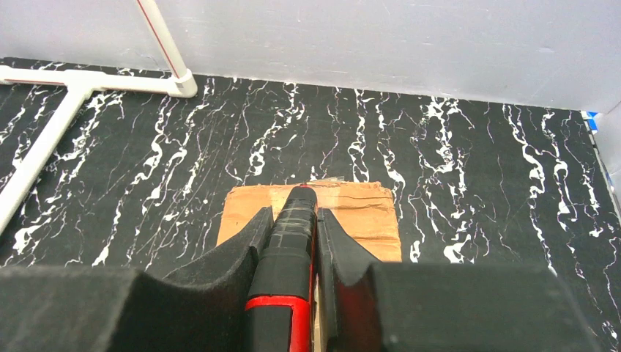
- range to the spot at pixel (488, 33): 46.2 cm.
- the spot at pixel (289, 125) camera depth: 54.1 cm.
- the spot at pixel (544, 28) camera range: 44.5 cm.
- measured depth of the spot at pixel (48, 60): 62.9 cm.
